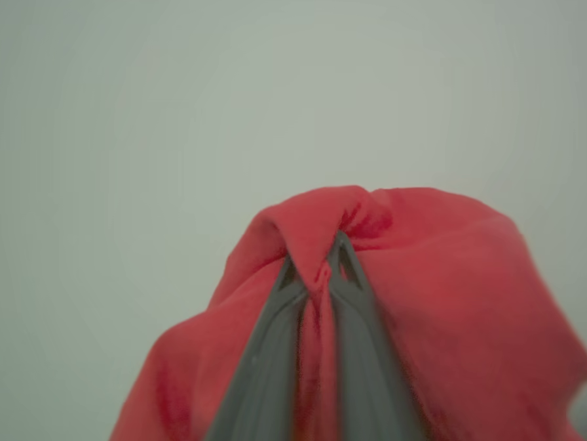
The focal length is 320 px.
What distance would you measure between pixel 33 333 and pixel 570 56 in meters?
0.821

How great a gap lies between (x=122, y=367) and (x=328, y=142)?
0.425 m

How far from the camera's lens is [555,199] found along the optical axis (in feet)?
1.326

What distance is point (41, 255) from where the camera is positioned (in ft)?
1.429

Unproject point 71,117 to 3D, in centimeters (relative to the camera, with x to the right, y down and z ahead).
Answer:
(-27.8, -13.0, 41.1)

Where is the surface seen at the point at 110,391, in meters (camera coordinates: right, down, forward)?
(-0.266, 0.248, 0.457)

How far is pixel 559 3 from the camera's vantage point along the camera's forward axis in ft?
1.216

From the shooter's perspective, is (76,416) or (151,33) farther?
(76,416)

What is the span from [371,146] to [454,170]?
11.7 cm

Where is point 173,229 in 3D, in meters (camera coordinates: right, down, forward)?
(-0.159, 0.012, 0.429)

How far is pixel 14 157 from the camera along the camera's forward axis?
419 mm

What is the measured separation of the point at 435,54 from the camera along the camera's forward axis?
0.387 m

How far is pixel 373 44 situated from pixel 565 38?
25.1 centimetres

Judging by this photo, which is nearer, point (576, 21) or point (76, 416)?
point (576, 21)

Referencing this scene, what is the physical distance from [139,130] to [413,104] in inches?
13.72

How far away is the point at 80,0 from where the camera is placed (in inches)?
15.46

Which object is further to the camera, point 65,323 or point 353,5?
point 65,323

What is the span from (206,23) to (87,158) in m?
0.226

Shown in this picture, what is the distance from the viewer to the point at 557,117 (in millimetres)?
393

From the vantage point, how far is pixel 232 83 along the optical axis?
0.401m

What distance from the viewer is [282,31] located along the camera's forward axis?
38.9cm
